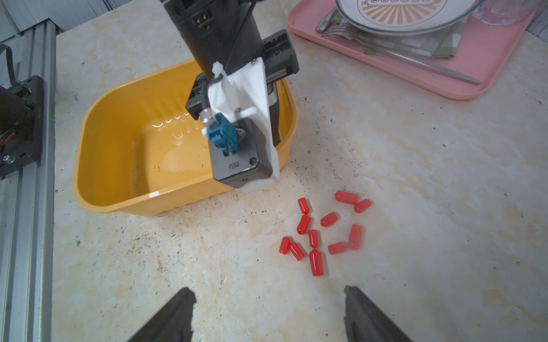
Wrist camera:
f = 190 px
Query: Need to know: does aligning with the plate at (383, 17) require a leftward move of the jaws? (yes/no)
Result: no
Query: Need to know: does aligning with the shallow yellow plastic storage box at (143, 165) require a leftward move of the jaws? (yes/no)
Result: yes
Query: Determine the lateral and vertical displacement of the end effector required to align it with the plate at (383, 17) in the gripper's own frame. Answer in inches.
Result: The sideways and vertical offset from the gripper's axis to the plate at (383, 17) is 6.5 inches right and 6.4 inches up.
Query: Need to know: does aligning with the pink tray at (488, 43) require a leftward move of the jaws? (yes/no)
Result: no
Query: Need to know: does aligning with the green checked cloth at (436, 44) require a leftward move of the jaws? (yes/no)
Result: no
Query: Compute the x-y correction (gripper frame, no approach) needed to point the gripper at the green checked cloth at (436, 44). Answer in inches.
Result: The gripper should go 8.6 inches right and 4.9 inches up.
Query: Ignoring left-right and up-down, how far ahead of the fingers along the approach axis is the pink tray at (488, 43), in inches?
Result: Estimated 9.9 inches.
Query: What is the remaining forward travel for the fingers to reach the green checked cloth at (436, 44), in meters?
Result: Around 0.243 meters to go.
